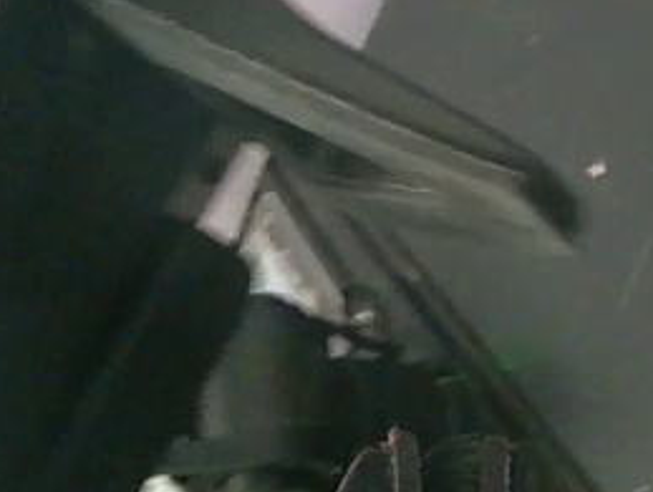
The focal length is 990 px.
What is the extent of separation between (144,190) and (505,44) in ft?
1.271

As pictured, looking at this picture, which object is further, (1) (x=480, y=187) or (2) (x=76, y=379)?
(2) (x=76, y=379)

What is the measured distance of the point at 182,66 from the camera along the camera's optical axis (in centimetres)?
13.5

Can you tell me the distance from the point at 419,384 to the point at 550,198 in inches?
15.08

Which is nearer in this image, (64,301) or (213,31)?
(213,31)

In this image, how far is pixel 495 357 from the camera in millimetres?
487

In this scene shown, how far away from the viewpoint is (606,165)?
17.08 inches

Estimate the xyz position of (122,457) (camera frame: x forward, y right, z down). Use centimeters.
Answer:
(16.7, -3.3, 3.4)

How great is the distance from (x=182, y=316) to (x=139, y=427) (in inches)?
0.75

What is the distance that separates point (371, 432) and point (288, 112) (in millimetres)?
342

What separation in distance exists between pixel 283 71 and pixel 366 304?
0.476 meters

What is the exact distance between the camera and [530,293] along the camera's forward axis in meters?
0.469

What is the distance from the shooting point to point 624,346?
0.411 meters

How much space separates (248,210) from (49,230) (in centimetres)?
61.5

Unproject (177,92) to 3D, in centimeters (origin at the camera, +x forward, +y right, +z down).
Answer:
(16.0, -2.4, -2.5)

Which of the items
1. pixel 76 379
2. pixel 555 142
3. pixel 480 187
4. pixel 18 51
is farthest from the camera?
pixel 555 142

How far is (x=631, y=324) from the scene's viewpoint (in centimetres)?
40.8

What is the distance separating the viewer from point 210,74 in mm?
130

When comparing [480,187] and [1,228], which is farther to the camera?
[1,228]

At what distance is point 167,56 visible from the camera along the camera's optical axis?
0.443ft

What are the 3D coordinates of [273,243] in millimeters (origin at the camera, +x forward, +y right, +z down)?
(722, -37, -3)

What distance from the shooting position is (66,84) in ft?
0.479

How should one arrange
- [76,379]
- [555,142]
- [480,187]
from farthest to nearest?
[555,142]
[76,379]
[480,187]
